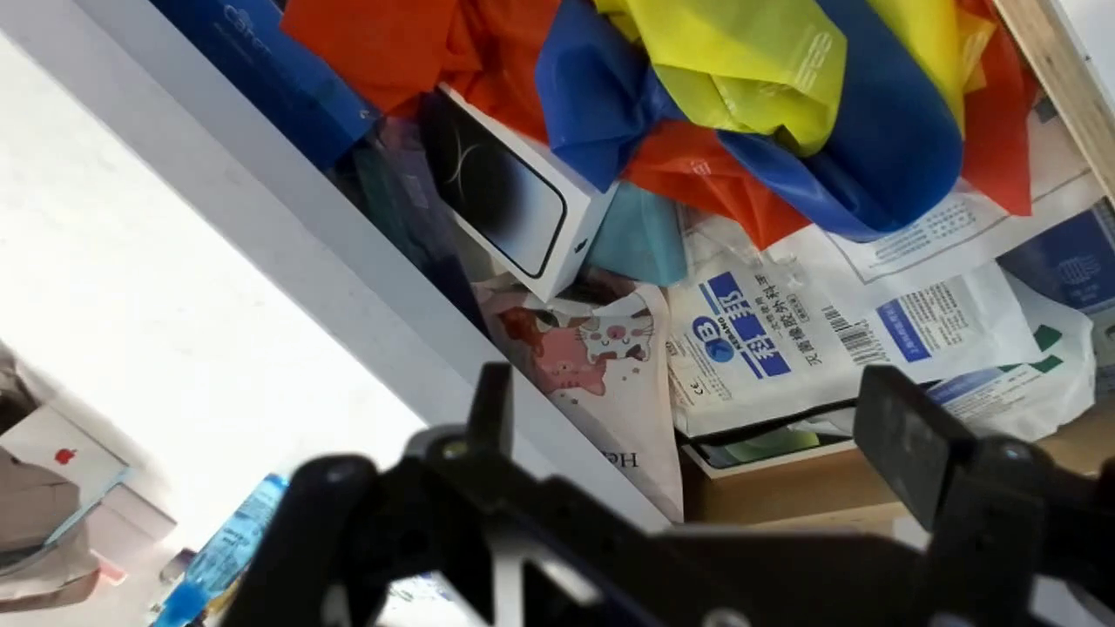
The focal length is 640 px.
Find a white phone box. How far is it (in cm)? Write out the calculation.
Pixel: (514, 192)
Endpoints: (426, 154), (591, 248)
Span in the image = sqrt((591 - 426)**2 + (248 - 154)**2) = 190 px
Physical span ~ 12.7 cm
Depth = focal length * physical span / span in the image = 640 * 12.7 / 190 = 42.8 cm
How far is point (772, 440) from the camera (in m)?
0.456
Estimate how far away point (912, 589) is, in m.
0.076
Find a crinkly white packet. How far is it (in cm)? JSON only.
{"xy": [827, 340], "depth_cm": 38.7}
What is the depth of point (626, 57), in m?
0.299
